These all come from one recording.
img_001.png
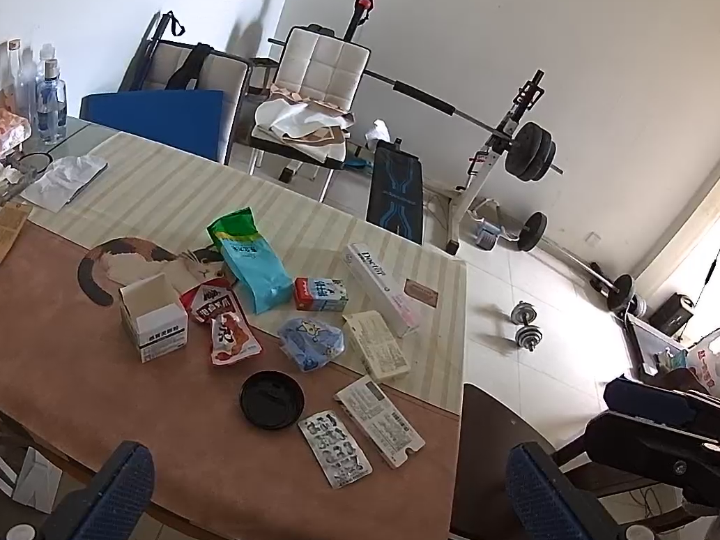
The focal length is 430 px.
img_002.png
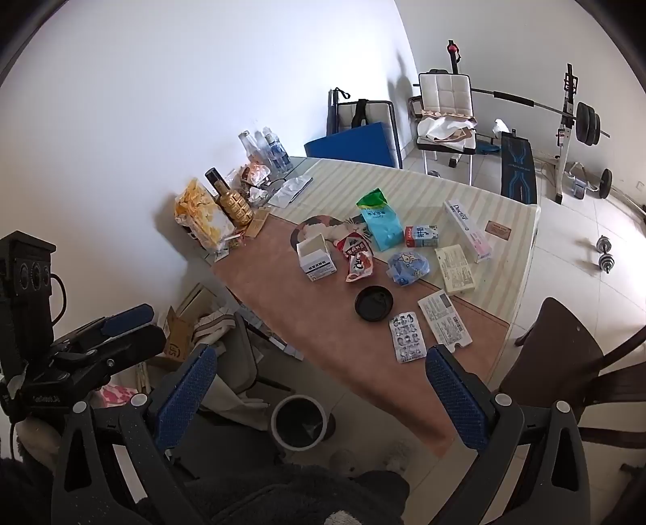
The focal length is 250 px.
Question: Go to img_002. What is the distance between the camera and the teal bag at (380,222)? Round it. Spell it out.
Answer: Twenty-six inches

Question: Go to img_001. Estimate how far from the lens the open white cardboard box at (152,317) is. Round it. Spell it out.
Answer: Twenty-one inches

